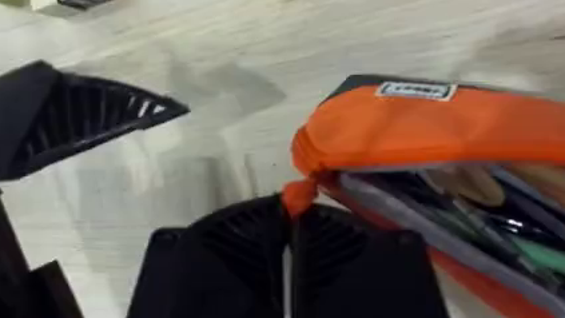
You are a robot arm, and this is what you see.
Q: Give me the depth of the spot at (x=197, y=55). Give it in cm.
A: 36.8 centimeters.
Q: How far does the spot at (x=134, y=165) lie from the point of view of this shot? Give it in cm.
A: 40.3 centimeters.
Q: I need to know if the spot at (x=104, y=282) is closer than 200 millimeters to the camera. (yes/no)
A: No.
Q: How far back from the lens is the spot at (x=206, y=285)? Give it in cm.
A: 12.7 centimeters.
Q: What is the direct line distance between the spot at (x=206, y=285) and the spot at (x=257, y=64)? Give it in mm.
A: 240 millimeters.
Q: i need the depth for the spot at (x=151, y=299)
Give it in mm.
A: 125 millimeters.
